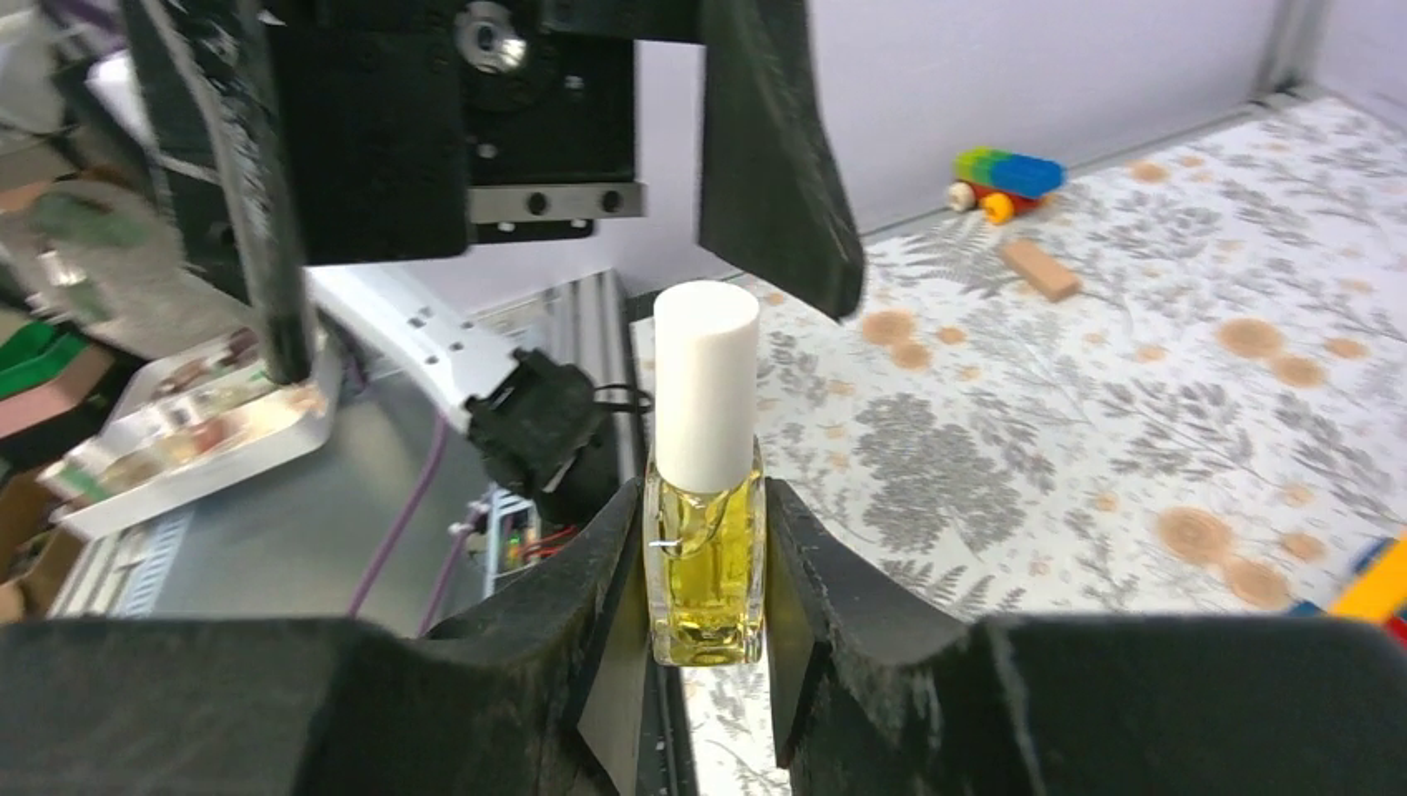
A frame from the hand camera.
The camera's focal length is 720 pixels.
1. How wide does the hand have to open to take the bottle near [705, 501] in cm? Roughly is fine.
2 cm
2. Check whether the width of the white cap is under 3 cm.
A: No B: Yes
B: Yes
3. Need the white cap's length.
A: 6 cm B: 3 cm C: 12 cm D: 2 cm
B: 3 cm
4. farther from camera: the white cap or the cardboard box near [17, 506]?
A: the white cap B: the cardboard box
B: the cardboard box
